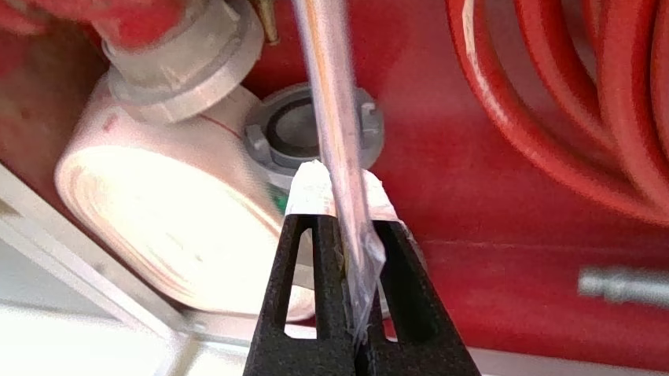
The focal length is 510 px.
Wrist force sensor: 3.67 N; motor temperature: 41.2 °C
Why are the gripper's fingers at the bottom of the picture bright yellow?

They are black, not yellow.

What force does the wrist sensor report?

3.67 N

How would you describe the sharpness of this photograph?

The image is somewhat soft and grainy, with blur in several areas.

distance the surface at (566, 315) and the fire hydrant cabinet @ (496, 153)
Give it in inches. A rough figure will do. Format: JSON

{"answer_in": 7}

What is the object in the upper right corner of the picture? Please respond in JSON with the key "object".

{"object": "coiled red hose"}

